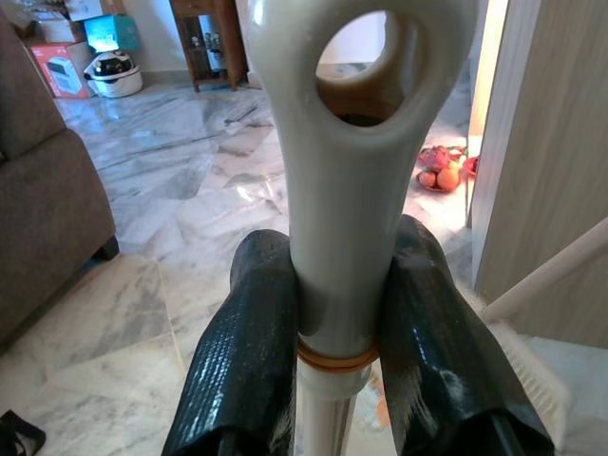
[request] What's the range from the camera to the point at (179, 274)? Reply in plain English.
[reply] Roughly 1246 millimetres from the viewpoint.
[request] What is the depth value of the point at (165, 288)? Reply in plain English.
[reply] It's about 1202 millimetres away.
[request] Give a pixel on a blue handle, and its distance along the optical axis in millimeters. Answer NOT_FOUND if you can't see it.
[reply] NOT_FOUND
